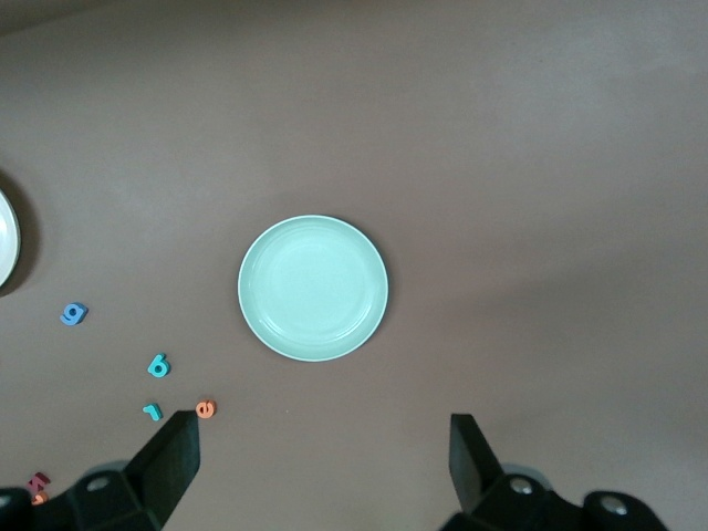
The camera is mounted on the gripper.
**Tell me the distance between the pale mint-green plate near 313,281 and the white plate near 8,220.**
Somewhere around 40.8 cm.

**the pale mint-green plate near 313,281, width**
It measures about 19.8 cm.

